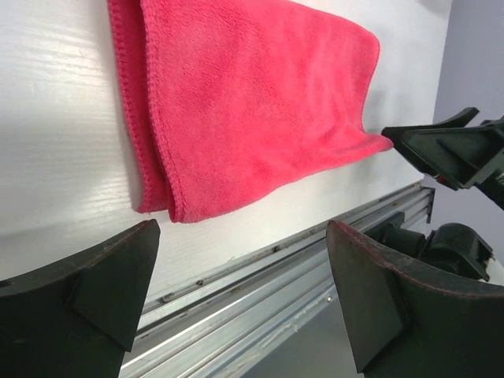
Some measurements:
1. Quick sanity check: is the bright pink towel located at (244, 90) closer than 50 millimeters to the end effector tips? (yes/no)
no
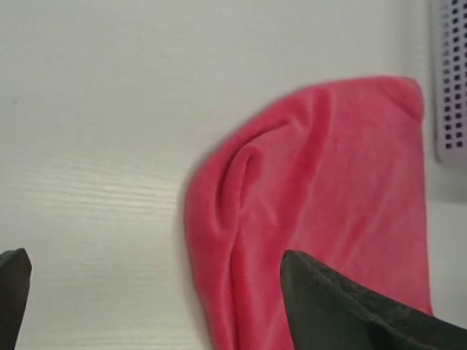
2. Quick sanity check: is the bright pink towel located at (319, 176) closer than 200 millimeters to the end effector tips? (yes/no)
no
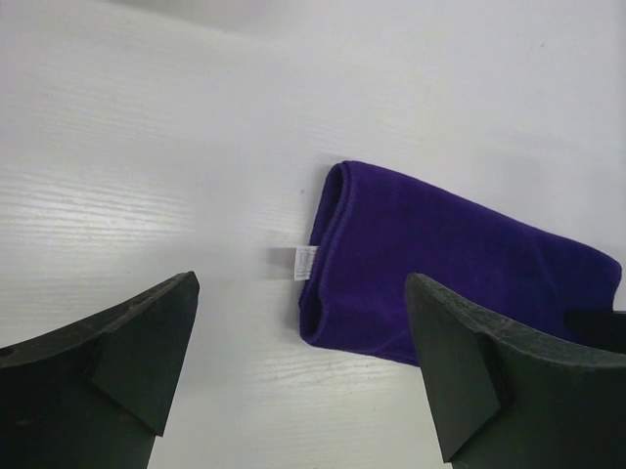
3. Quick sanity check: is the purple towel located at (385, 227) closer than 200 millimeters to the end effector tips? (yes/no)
yes
